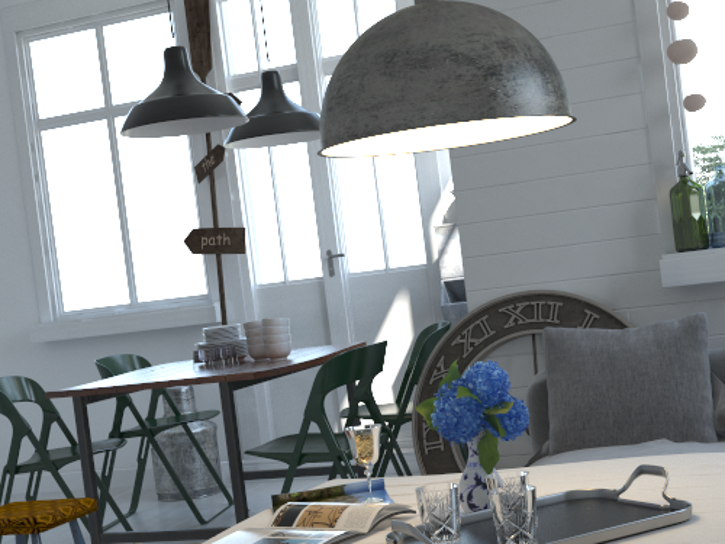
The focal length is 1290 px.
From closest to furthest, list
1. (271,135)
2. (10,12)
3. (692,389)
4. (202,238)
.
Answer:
(692,389) → (271,135) → (202,238) → (10,12)

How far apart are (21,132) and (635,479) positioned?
6.95 meters

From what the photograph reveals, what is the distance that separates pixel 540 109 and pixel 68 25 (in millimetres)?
6882

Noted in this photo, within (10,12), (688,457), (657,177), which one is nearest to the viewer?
(688,457)

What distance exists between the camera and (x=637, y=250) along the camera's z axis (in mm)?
5452

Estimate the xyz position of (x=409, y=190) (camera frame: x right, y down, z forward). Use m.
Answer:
(0.30, -0.52, 8.31)

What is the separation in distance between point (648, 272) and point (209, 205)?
3992 millimetres

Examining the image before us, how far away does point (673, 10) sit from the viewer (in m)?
5.21

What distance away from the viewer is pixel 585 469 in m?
3.40

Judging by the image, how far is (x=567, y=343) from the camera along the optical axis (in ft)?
16.5

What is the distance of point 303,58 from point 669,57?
11.9ft

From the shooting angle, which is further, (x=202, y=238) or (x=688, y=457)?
(x=202, y=238)

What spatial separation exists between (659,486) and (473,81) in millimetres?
1073

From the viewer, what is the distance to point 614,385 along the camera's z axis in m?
4.85

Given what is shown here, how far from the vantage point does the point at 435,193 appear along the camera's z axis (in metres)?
8.17

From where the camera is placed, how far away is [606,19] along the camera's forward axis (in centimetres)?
546

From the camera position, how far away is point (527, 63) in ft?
9.15

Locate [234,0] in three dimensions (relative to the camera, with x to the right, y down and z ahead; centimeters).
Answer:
(-86, -182, 867)

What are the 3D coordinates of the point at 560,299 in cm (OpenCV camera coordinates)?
(84, 12, 550)

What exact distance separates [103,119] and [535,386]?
492 cm

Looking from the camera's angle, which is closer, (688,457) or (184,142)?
(688,457)

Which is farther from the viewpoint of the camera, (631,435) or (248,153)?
(248,153)

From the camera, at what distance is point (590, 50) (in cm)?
549
